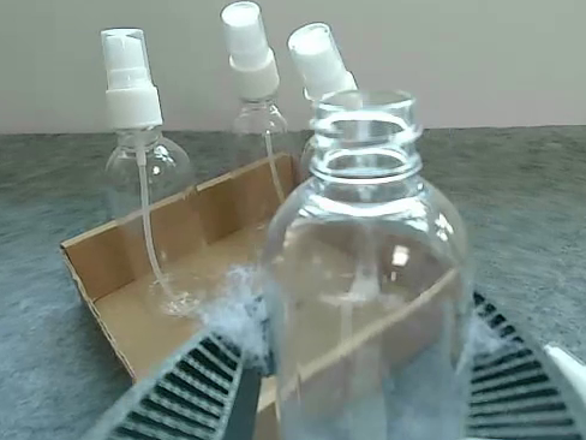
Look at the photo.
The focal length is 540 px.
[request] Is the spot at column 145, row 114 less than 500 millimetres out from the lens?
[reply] Yes.
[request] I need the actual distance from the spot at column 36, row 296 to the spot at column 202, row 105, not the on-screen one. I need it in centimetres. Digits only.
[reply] 21.9
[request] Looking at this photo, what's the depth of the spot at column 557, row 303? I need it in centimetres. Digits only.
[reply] 28.5
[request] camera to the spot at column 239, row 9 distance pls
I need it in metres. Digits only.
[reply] 0.245
